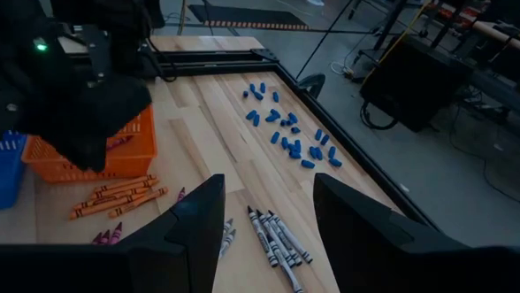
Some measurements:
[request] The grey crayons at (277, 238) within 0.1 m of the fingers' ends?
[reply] nope
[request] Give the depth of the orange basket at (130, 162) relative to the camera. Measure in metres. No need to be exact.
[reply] 0.38 m
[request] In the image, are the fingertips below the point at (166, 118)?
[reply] yep
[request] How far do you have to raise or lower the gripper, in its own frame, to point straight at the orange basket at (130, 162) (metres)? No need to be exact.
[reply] down 0.11 m
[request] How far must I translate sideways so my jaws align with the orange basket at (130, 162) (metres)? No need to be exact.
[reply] left 0.16 m
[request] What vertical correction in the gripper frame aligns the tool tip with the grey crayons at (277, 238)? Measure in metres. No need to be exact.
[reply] down 0.21 m
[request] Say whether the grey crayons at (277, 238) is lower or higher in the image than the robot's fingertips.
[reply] lower
